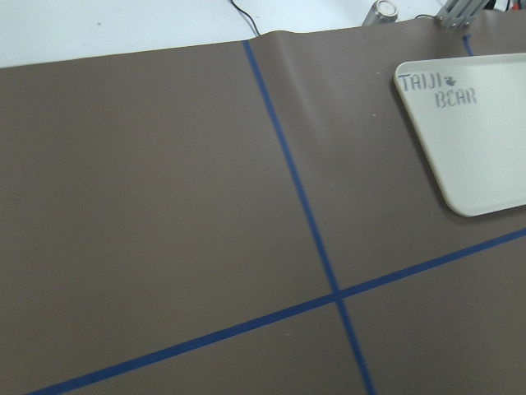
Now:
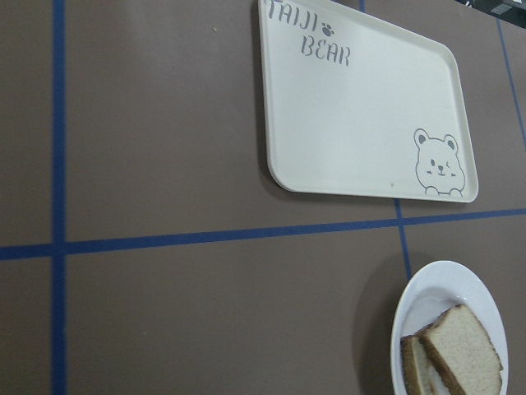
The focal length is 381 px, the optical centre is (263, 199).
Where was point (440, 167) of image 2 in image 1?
out of view
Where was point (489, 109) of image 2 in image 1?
out of view
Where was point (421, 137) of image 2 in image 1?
out of view
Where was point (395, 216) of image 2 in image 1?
out of view
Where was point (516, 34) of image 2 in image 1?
out of view
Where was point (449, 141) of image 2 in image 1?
out of view
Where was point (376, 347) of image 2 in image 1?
out of view
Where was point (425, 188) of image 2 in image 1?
out of view
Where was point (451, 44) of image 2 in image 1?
out of view
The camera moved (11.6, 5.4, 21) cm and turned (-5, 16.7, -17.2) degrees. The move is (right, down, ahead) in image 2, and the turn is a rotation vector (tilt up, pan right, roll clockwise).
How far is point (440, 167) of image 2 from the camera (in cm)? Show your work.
Same point in image 1: out of view, so can't triangulate
Depth by eye ≈ 57.5 cm
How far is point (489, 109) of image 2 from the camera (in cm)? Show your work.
Same point in image 1: out of view, so can't triangulate
Depth by eye ≈ 70.7 cm
